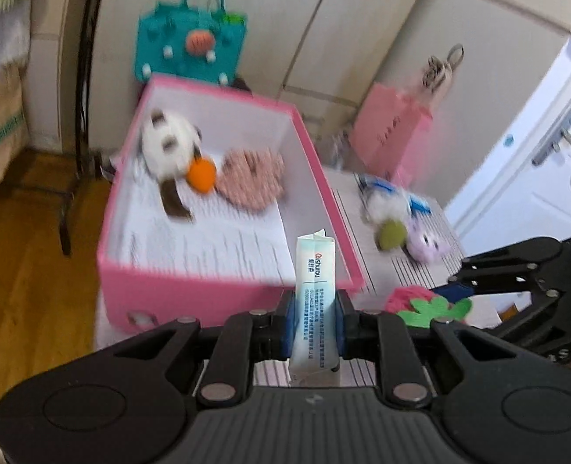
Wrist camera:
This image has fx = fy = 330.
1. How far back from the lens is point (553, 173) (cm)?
~76.3 cm.
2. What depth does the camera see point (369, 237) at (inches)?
~19.3 in.
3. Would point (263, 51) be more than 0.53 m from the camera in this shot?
Yes.
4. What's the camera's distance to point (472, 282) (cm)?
~21.5 cm.
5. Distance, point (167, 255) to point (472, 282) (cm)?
~29.0 cm.
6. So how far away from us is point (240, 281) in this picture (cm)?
~21.6 cm.
